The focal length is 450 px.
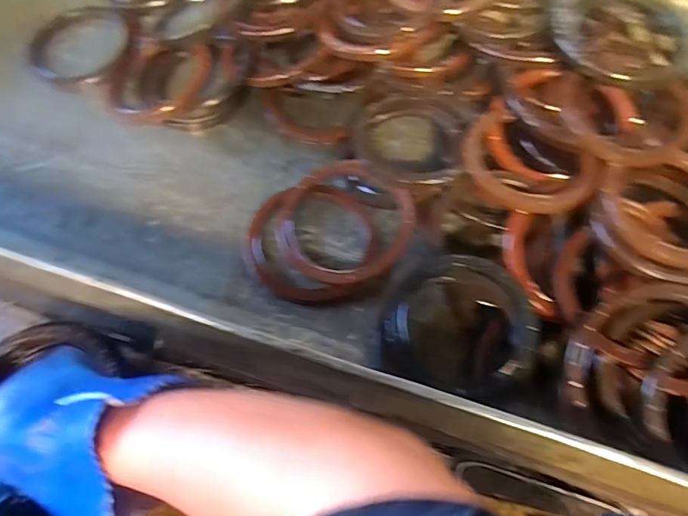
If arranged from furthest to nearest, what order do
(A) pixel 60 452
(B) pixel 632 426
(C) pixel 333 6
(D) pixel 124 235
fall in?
(C) pixel 333 6 > (D) pixel 124 235 > (B) pixel 632 426 > (A) pixel 60 452

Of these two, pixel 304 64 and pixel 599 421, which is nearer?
pixel 599 421

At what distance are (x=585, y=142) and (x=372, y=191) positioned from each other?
0.24 m

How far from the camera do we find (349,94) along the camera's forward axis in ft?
1.98

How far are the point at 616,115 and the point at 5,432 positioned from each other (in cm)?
66.9

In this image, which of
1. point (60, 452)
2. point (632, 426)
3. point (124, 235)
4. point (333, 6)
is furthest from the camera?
point (333, 6)

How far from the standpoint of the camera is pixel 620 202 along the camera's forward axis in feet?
1.57

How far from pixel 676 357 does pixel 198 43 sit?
0.67 metres

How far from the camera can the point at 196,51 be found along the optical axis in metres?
0.62

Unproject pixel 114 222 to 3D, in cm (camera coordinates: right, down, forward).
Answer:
(-27.6, -4.3, 53.4)

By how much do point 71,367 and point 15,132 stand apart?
394 millimetres

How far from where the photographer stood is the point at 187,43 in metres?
0.63

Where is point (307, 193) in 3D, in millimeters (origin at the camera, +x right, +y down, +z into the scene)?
(-45, -78, 551)

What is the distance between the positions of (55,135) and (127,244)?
0.20 metres

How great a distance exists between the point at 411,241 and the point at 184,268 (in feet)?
0.87

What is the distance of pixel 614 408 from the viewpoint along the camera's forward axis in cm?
42.6

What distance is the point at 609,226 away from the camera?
47.4 centimetres

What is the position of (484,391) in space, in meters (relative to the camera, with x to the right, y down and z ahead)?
(0.136, 0.129, 0.437)

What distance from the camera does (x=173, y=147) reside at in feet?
1.92

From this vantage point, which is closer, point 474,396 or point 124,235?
point 474,396

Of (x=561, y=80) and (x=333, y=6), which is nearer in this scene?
(x=561, y=80)

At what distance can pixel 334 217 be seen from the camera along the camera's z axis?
21.91 inches

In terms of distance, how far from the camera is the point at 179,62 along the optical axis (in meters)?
0.62
